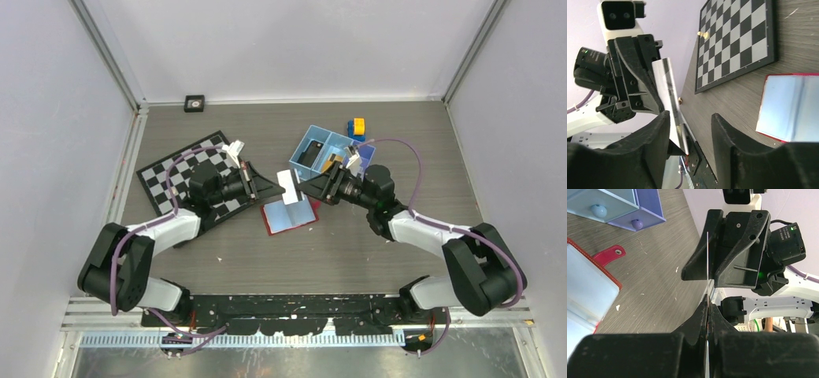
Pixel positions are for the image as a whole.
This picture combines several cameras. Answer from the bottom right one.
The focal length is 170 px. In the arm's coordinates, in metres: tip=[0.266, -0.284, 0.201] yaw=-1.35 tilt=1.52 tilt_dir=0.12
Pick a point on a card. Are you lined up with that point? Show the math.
Card: at (706, 260)
Spot straight below the gripper: (576, 331)
Offset right in the image ≈ 0.024 m
Offset up in the image ≈ 0.076 m
Image right, in the arm's axes = (cos(yaw), sin(yaw)) = (cos(-1.35), sin(-1.35)) = (0.219, -0.976)
Image up, in the arm's axes = (-sin(yaw), cos(yaw)) = (0.976, 0.219)
Move = offset right · image right + offset up · image up = 0.024 · (0.219, -0.976) + 0.076 · (0.976, 0.219) = (0.079, -0.007) m
New position = tip + move = (0.266, -0.284) + (0.079, -0.007) = (0.345, -0.291) m
Distance to move = √(0.079² + (-0.007)²) = 0.079 m
Lined up (within 0.02 m)? 0.079 ≥ 0.02, so no
